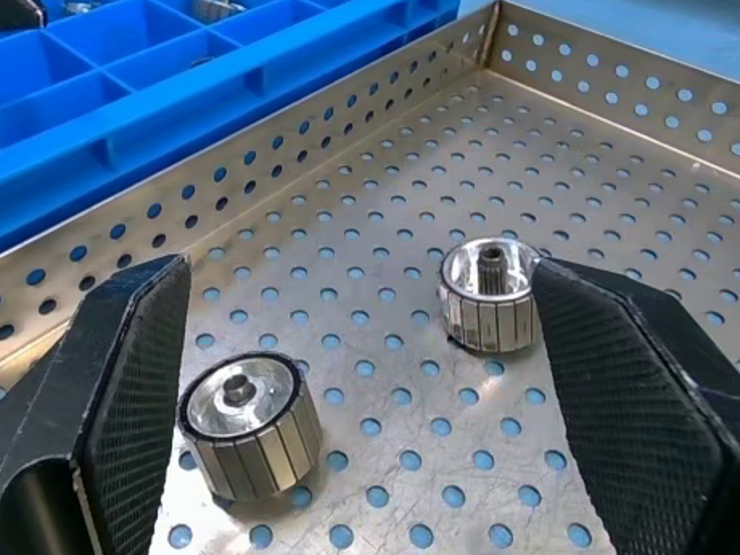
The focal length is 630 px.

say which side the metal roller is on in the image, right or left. left
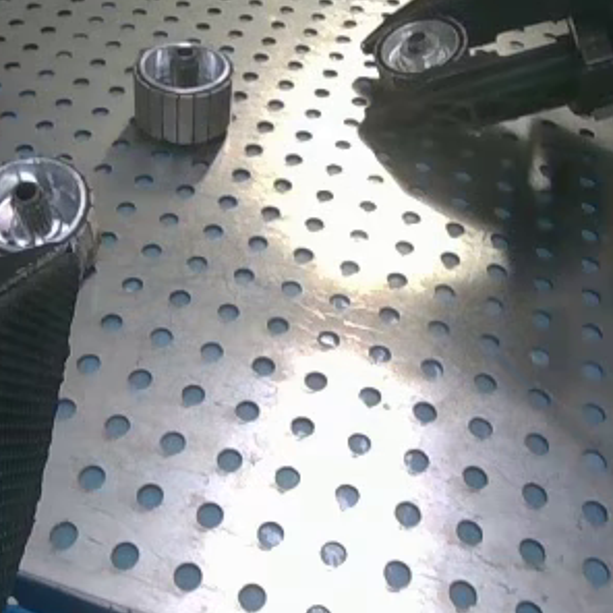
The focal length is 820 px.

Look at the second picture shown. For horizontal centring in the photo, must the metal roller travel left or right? right
